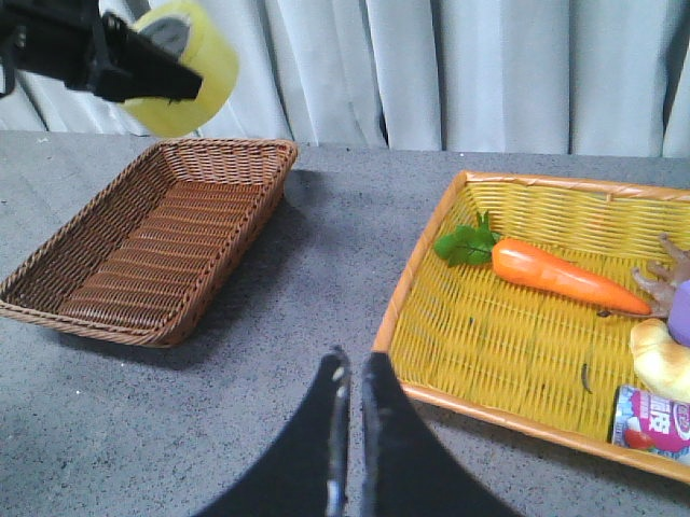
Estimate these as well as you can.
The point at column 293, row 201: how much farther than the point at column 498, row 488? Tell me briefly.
I'd say 0.316m.

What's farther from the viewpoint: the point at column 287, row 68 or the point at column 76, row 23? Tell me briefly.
The point at column 287, row 68 is deeper.

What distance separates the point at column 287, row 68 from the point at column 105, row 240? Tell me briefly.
The distance is about 0.343m.

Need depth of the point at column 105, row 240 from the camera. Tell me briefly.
It's about 0.673m away.

